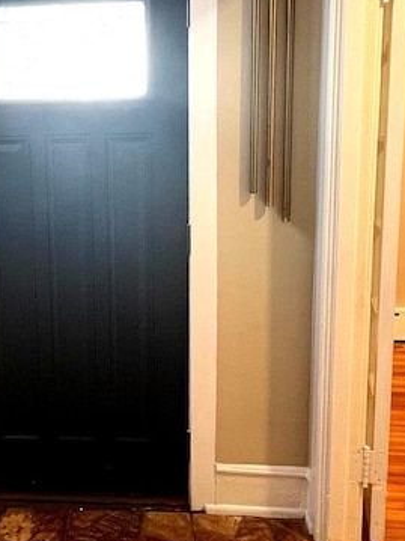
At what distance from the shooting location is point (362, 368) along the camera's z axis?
2.24 metres

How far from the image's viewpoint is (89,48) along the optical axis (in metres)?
2.20

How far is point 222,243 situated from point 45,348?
81cm

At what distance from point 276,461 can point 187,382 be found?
17.9 inches

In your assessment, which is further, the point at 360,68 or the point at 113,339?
the point at 113,339

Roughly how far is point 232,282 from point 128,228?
0.44 meters

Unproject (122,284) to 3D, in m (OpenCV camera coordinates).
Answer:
(-0.32, 0.05, 2.38)

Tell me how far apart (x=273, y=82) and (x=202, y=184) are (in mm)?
428

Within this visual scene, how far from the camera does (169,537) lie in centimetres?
234

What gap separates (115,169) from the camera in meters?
2.28

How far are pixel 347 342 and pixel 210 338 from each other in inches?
19.3

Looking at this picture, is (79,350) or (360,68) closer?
(360,68)

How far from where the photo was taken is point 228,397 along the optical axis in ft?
8.01

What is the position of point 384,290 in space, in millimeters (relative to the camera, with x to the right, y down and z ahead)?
(591, 59, 2185)

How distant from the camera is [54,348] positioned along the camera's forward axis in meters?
2.41

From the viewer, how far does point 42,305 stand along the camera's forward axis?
7.78ft

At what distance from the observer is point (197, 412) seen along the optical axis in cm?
243

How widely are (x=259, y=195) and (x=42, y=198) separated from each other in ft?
2.65

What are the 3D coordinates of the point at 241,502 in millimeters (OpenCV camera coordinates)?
(138, 905, 2519)

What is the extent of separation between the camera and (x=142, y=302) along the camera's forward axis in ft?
7.86
